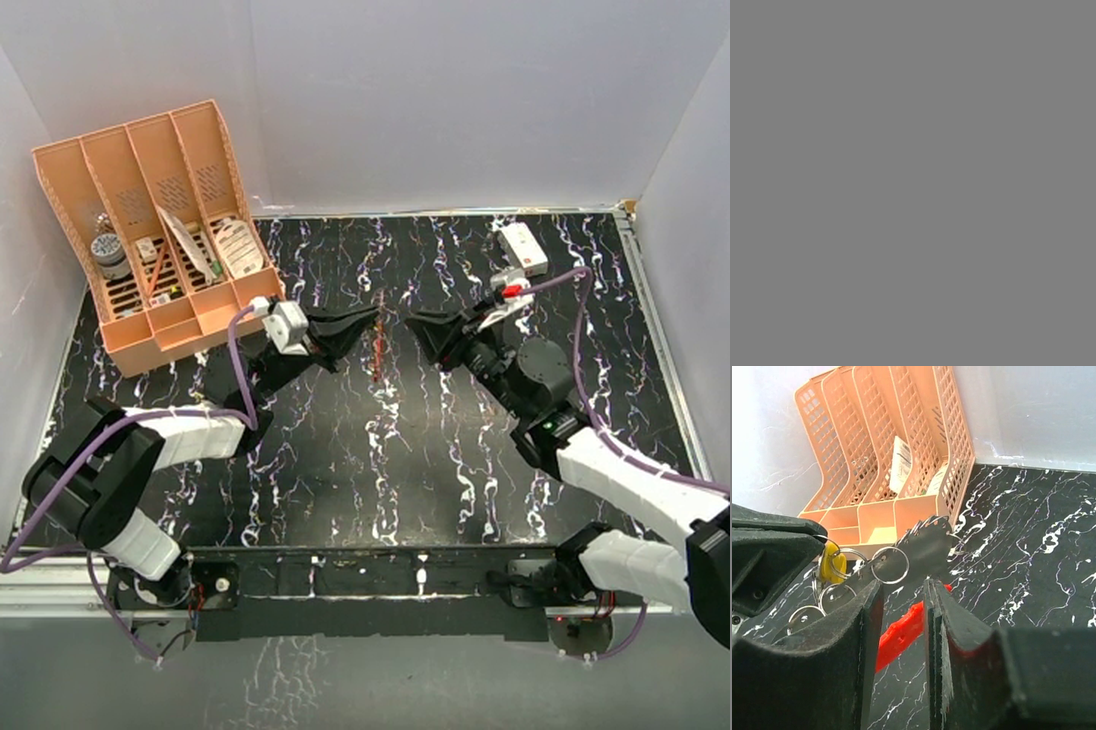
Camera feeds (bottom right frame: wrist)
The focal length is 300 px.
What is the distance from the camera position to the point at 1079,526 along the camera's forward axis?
0.448m

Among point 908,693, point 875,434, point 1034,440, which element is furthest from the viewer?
point 875,434

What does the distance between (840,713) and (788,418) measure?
77.1 cm

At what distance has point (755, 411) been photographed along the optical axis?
65.4 centimetres

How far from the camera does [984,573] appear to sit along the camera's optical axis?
0.457 metres

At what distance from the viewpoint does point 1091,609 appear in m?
0.355

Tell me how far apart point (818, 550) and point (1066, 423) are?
1.746 feet

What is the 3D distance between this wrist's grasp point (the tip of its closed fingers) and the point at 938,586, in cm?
2.7

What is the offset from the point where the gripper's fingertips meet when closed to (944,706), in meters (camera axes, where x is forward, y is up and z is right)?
(-0.076, -0.021, 0.013)

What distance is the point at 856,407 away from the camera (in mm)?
685

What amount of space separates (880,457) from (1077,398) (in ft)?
1.242

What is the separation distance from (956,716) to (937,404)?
670mm

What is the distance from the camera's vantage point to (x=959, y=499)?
0.594m

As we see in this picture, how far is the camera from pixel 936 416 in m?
0.661

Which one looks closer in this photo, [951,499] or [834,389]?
[951,499]

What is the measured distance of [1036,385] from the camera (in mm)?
515

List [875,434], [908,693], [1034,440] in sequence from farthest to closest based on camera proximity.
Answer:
[875,434] → [1034,440] → [908,693]

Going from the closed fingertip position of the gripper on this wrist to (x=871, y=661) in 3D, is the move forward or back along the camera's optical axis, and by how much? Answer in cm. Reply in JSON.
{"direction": "back", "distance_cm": 4.5}

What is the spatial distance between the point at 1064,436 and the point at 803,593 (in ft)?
1.905

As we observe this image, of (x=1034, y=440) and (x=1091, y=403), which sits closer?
(x=1091, y=403)

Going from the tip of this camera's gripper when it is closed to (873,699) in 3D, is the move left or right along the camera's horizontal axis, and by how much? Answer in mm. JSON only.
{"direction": "left", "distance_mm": 47}

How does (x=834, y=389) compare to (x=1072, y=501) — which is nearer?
(x=1072, y=501)

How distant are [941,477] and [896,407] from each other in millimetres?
188

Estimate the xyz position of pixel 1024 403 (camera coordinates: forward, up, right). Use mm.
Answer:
(551, 270, 206)

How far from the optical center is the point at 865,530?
1.889 feet

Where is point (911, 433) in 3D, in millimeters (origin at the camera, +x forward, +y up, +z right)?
(604, 232, -5)

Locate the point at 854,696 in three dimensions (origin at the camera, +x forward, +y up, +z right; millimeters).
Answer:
(75, -38, -15)
